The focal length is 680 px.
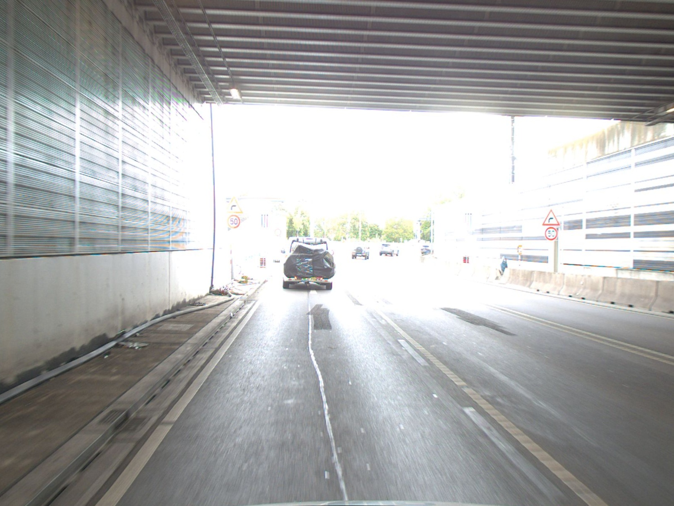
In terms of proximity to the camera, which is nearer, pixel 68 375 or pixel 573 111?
pixel 68 375

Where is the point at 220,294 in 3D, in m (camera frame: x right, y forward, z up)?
(-3.46, 20.30, -1.18)

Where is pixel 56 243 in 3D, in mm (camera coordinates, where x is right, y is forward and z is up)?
(-3309, 8067, 105)

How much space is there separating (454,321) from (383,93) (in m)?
6.48

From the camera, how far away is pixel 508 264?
122 feet

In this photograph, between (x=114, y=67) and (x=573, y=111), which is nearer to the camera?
(x=114, y=67)

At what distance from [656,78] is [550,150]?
55.4 ft

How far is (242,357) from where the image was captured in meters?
9.46

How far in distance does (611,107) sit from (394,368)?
13382 millimetres

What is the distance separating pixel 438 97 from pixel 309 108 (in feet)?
12.4

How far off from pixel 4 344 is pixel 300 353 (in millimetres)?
4314

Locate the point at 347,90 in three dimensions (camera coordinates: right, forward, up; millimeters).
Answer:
(269, 17942, 4078)

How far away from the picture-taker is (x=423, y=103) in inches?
742

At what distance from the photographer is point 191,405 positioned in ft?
21.9

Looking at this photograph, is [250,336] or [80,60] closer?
[80,60]

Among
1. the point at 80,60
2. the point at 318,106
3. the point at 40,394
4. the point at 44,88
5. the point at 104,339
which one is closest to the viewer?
the point at 40,394

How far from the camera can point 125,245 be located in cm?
1104

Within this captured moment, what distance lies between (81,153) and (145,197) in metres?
3.50

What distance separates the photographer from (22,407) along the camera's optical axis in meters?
6.36

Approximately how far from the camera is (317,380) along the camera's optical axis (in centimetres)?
804

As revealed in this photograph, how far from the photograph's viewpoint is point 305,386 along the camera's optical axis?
772 cm

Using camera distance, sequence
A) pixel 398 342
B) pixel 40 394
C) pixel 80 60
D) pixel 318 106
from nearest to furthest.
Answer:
pixel 40 394, pixel 80 60, pixel 398 342, pixel 318 106

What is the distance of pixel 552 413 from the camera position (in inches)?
256
